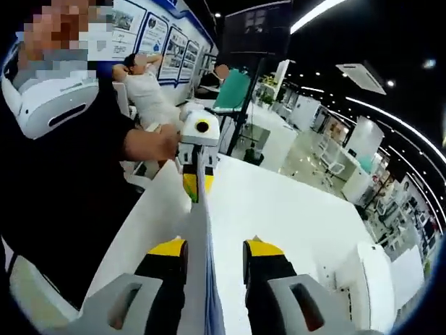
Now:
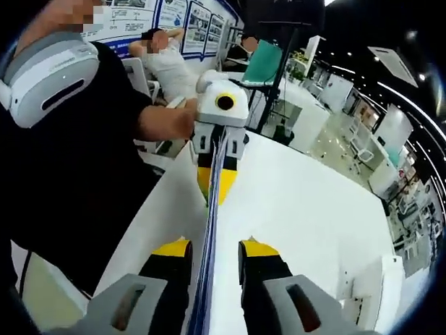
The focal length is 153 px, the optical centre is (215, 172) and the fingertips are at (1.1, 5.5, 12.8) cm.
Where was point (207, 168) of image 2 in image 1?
[192, 174]
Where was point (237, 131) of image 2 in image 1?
[212, 149]
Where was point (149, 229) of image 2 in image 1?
[138, 234]
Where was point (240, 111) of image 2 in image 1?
[214, 132]
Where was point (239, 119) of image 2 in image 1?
[213, 139]
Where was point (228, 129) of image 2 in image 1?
[205, 147]
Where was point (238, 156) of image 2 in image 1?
[213, 167]
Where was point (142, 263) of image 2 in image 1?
[136, 264]
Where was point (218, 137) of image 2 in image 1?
[195, 156]
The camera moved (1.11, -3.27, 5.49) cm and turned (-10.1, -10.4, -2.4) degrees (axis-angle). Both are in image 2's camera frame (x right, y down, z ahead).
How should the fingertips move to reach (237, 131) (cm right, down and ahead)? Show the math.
Match in image 1: (212, 149)
Lens distortion: too large to triangulate
Estimated depth: about 22.5 cm
Right of the camera: about 3.4 cm
Down from the camera: about -6.3 cm
Offset = (right, down, depth) - fingertips = (3.4, -6.3, 22.5) - (1.1, 5.5, 12.8) = (2.3, -11.8, 9.7) cm
Between the fingers? no
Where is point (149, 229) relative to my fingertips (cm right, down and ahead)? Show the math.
Match in image 1: (138, 234)
Lens distortion: too large to triangulate
Estimated depth: about 27.6 cm
Right of the camera: about -13.6 cm
Down from the camera: about 11.7 cm
Offset = (right, down, depth) - fingertips = (-13.6, 11.7, 27.6) - (1.1, 5.5, 12.8) = (-14.7, 6.2, 14.8) cm
Between the fingers? no
